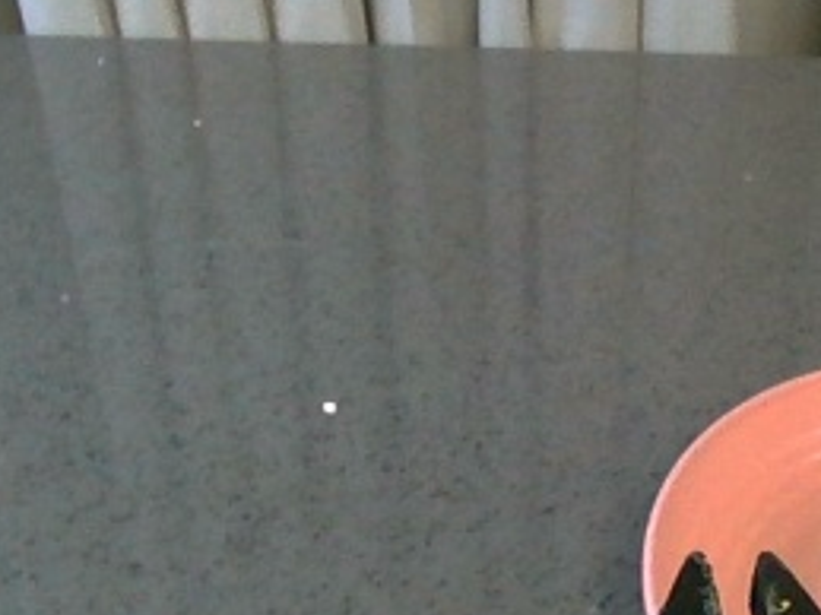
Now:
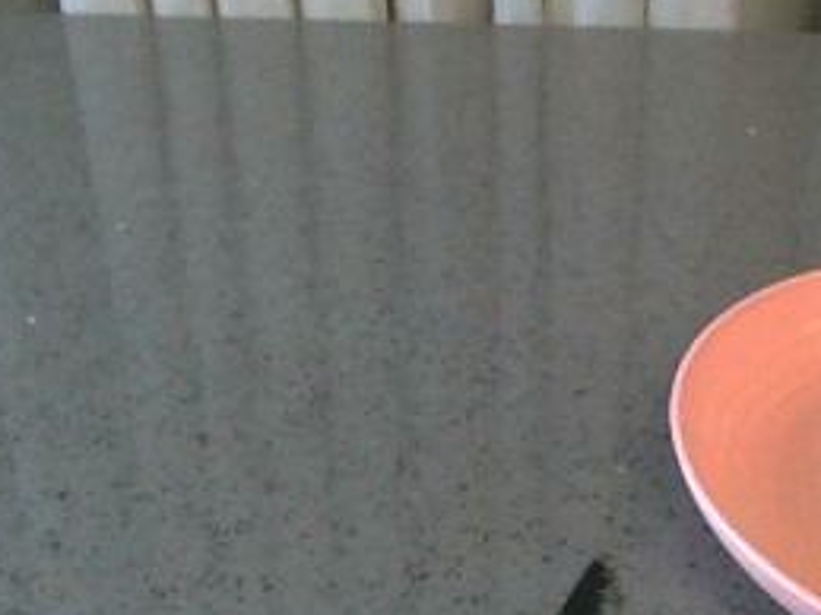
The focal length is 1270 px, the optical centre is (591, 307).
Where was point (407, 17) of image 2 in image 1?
[387, 40]
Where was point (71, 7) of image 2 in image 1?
[35, 29]
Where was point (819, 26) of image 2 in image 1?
out of view
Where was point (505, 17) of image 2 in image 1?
[491, 39]
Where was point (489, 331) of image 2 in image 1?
[456, 431]
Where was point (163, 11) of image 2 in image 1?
[131, 33]
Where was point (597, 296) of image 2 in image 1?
[575, 386]
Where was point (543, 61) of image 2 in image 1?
[530, 93]
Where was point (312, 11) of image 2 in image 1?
[287, 33]
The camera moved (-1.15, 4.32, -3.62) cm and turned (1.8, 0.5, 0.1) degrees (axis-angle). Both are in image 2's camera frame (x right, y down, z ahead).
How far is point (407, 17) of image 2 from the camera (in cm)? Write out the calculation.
Match in image 1: (387, 40)
Lens distortion: small
With the camera's turn undone = (387, 40) rotated by (-1.8, -0.5, -0.1) degrees = (376, 81)
Shift in y = 81 − 17 = 64 px
Pixels from centre = 81 − 307 = -226 px
Depth = (focal length × move down − pixels from centre × move ahead) / shift = (1270 × 4.32 − (-226) × (-3.62)) / 64 = (5486.4 − 818.12) / 64 = 4668.28 / 64 = 72.9 cm
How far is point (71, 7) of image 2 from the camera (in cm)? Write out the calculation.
Match in image 1: (35, 29)
Lens distortion: small
With the camera's turn undone = (35, 29) rotated by (-1.8, -0.5, -0.1) degrees = (25, 71)
Shift in y = 71 − 7 = 64 px
Pixels from centre = 71 − 307 = -236 px
Depth = (focal length × move down − pixels from centre × move ahead) / shift = (1270 × 4.32 − (-236) × (-3.62)) / 64 = (5486.4 − 854.32) / 64 = 4632.08 / 64 = 72.4 cm
